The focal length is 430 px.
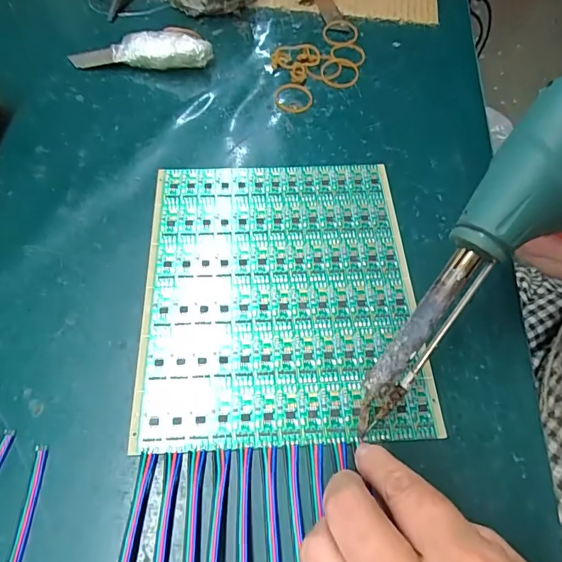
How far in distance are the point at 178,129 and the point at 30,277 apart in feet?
0.510

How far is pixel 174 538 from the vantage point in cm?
20.6

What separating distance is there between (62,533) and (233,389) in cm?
10.4

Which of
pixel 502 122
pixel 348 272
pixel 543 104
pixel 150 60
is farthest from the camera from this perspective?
pixel 502 122

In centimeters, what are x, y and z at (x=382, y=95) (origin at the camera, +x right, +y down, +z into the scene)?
(8.6, -15.7, 36.7)

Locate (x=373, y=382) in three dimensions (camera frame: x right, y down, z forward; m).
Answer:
(0.045, 0.050, 0.212)

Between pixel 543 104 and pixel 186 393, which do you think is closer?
pixel 543 104

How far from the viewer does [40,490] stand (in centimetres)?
21.5

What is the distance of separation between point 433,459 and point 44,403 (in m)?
0.209

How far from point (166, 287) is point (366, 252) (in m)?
0.131

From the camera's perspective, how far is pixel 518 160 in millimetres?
196

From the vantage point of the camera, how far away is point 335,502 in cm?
16.7

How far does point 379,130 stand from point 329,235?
11.4cm

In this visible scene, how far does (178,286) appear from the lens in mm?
271

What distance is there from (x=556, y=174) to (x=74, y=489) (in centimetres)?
26.9

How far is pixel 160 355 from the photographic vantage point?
24.8 centimetres

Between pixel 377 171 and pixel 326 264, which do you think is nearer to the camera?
pixel 326 264

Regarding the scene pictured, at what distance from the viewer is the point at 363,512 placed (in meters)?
0.160

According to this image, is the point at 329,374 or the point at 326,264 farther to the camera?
the point at 326,264

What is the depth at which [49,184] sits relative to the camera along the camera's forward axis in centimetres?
31.4

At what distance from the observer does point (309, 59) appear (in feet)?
1.253

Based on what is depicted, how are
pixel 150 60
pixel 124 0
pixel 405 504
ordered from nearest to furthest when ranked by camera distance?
pixel 405 504
pixel 150 60
pixel 124 0

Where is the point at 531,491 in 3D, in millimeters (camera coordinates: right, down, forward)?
(125, 105, 216)
